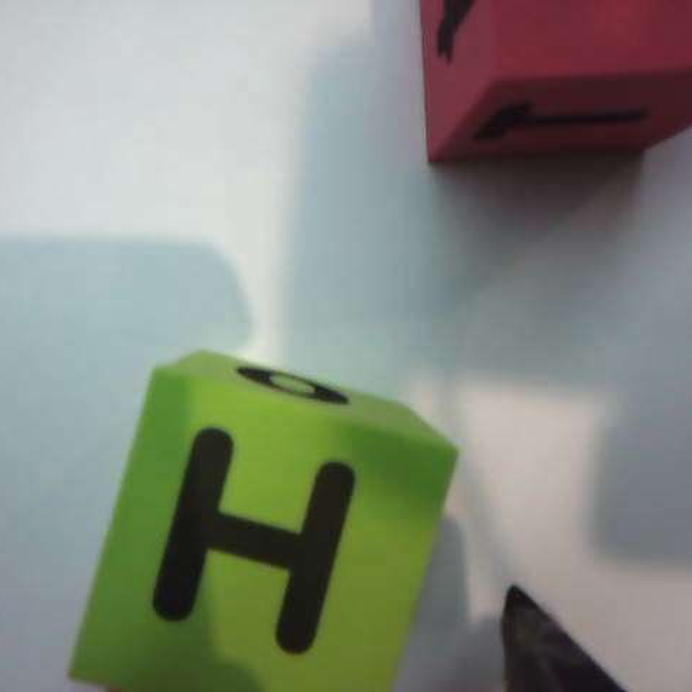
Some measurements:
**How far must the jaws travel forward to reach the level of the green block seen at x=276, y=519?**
1.2 centimetres

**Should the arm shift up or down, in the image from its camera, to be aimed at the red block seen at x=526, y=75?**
Up

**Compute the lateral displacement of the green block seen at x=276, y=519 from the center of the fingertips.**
Right by 0.4 centimetres

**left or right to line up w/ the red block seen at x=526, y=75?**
Right

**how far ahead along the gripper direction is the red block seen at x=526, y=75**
4.3 centimetres

